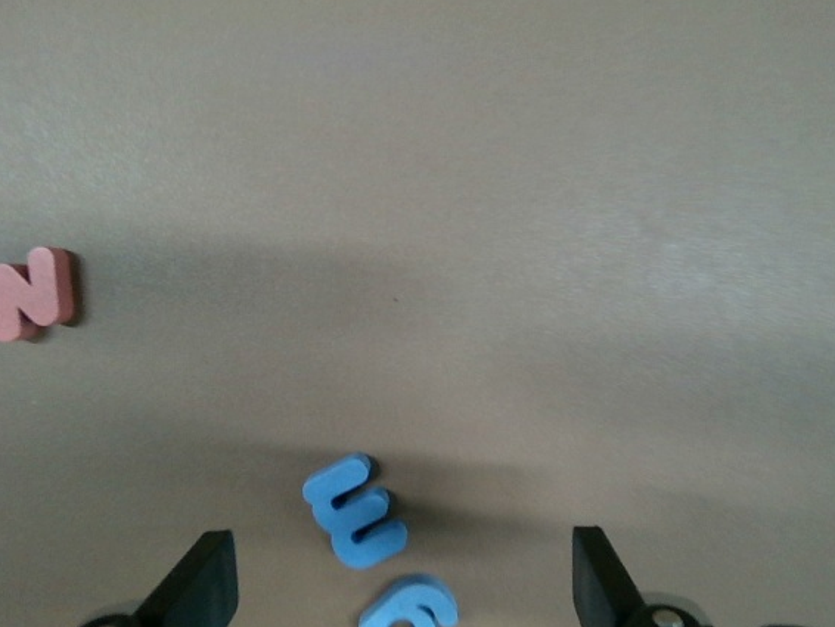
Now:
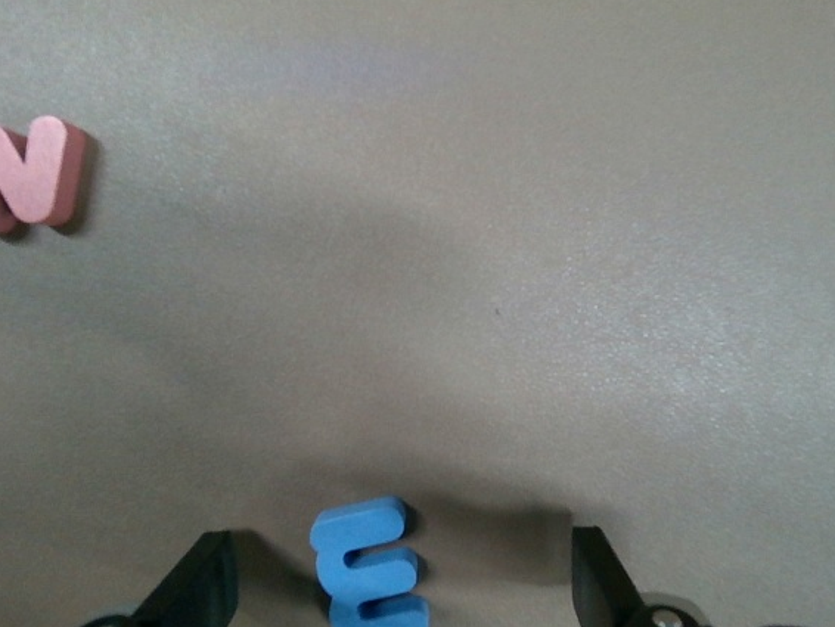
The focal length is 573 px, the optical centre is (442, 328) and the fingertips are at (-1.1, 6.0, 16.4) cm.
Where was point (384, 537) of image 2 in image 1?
[356, 482]
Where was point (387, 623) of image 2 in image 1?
[374, 543]
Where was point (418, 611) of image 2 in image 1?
[396, 529]
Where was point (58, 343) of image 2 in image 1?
[89, 404]
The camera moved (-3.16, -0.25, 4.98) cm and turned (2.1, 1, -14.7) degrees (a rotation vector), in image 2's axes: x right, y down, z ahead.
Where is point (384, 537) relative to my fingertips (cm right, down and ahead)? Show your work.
In image 1: (356, 482)
Lens distortion: small
Corrected for the turn = (356, 482) rotated by (-2.1, -1, 14.7) degrees = (305, 476)
Parallax in x = 305 − 384 = -79 px
Pixels from centre = 305 − 442 = -137 px
Depth = (focal length × move right − pixels from centre × move ahead) ÷ parallax = (573 × (-3.16) − (-137) × 4.98) ÷ (-79) = (-1810.68 − (-682.26)) ÷ (-79) = -1128.42 ÷ (-79) = 14.3 cm
Right of the camera = (x − centre x) × depth ÷ focal length = (384 − 442) × 14.3 ÷ 573 = -1.4 cm
Down from the camera = (y − centre y) × depth ÷ focal length = (537 − 328) × 14.3 ÷ 573 = 5.2 cm
Offset = (right, down, depth) − fingertips = (-1.4, 5.2, 14.3) − (-1.1, 6.0, 16.4) = (-0.3, -0.8, -2.1) cm
Between the fingers? yes
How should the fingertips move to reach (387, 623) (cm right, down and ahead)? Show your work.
In image 1: (374, 543)
Lens distortion: small
Corrected for the turn = (374, 543) rotated by (-2.1, -1, 14.7) degrees = (307, 542)
Parallax in y = 542 − 623 = -81 px
Pixels from centre = 542 − 328 = 214 px
Depth = (focal length × move down − pixels from centre × move ahead) ÷ parallax = (573 × (-0.25) − 214 × 4.98) ÷ (-81) = (-143.25 − 1065.72) ÷ (-81) = -1208.97 ÷ (-81) = 14.9 cm
Right of the camera = (x − centre x) × depth ÷ focal length = (387 − 442) × 14.9 ÷ 573 = -1.4 cm
Down from the camera = (y − centre y) × depth ÷ focal length = (623 − 328) × 14.9 ÷ 573 = 7.7 cm
Offset = (right, down, depth) − fingertips = (-1.4, 7.7, 14.9) − (-1.1, 6.0, 16.4) = (-0.3, 1.7, -1.5) cm
Between the fingers? maybe
